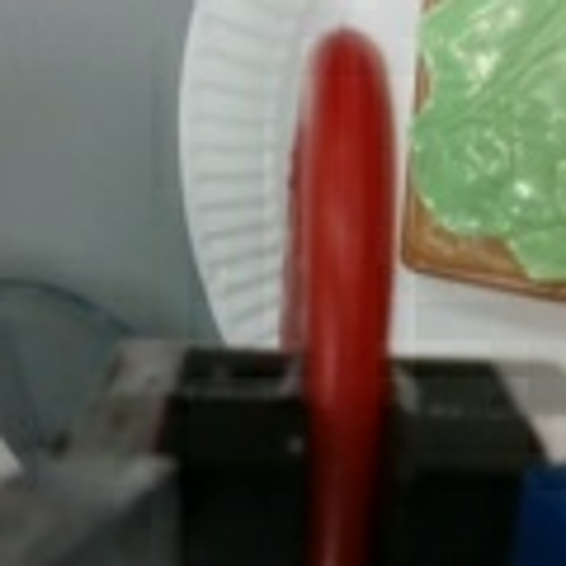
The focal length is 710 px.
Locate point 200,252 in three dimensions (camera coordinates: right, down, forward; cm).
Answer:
(-3.4, -1.7, 22.7)

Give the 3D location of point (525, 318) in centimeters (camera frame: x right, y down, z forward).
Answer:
(5.8, 0.3, 19.1)

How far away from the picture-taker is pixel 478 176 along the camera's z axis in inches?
6.71

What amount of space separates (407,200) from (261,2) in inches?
2.78

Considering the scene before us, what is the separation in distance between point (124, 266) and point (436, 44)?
0.504ft

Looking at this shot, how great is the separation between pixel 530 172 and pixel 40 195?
0.670ft

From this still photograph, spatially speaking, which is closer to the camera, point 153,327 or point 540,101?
point 540,101

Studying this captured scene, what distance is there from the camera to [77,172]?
27.8cm

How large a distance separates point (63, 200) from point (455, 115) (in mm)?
175

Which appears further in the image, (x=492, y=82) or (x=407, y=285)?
(x=407, y=285)

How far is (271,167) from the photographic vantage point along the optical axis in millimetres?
216

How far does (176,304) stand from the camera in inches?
10.47

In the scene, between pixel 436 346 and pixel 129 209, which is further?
pixel 129 209

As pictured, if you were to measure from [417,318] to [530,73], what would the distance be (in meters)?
0.074

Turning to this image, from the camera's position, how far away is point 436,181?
0.177m

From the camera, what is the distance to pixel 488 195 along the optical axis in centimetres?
17.0

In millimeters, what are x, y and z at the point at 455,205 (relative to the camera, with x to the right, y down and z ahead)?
(37, -25, 176)

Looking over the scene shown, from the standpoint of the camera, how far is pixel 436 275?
0.186 m

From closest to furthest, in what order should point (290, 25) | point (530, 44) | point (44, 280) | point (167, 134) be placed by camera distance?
point (530, 44) → point (290, 25) → point (167, 134) → point (44, 280)

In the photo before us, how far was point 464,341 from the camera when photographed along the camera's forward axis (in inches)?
7.87

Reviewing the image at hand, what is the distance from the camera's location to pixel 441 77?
171 mm

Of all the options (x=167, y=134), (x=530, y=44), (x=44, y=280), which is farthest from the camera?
(x=44, y=280)
